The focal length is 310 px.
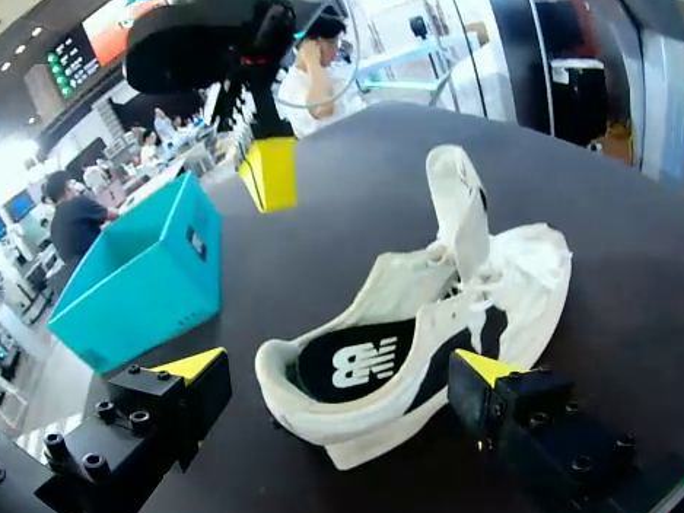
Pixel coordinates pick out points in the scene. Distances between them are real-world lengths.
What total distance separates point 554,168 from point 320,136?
2.319 ft

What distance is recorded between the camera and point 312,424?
0.574 ft

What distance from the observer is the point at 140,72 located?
5.56 inches

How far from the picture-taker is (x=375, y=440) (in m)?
0.20

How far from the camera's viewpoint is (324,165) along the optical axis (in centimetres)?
69.9

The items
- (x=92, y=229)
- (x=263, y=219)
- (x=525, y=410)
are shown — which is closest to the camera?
(x=525, y=410)

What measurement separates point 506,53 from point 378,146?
1635 mm

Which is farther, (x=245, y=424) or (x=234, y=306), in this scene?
(x=234, y=306)

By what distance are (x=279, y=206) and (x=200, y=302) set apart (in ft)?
0.99

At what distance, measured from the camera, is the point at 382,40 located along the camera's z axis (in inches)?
158.55

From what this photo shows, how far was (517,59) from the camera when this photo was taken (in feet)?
4.77

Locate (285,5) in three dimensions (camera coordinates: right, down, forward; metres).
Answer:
(-0.034, -0.148, 0.135)

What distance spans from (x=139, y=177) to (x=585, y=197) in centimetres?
336.7

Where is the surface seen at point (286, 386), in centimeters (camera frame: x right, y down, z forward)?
(-3.3, 8.0, 17.4)

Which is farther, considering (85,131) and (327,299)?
(85,131)

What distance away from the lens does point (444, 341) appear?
17.5 centimetres

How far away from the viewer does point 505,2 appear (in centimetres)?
115.2
